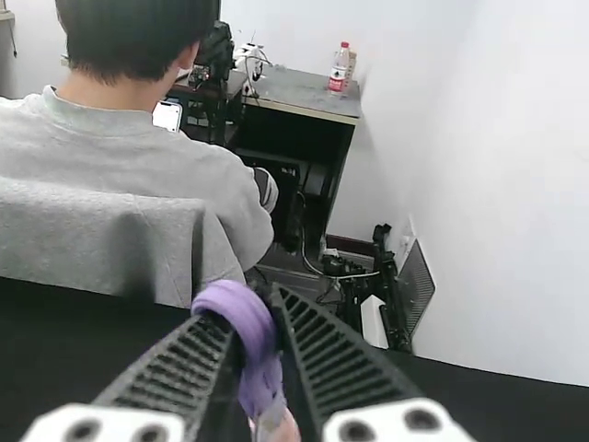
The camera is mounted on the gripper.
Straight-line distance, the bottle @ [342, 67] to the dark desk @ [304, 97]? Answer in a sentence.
The 3D distance between the bottle @ [342, 67] and the dark desk @ [304, 97] comes to 20.5 centimeters.
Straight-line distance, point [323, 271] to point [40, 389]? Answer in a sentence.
The 3D distance between point [323, 271] and point [40, 389] comes to 150.3 centimeters.
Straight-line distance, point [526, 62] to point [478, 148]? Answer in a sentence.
The 3D distance between point [526, 62] and point [478, 148] comes to 24.9 centimeters.
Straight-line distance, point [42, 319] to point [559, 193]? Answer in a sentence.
The 3D distance between point [42, 319] and point [559, 193] comes to 85.5 centimeters.
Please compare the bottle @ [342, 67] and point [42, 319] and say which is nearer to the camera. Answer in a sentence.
In this photo, of the bottle @ [342, 67] and point [42, 319], the one closer to the camera is point [42, 319].
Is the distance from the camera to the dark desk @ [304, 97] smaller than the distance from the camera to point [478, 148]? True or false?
false
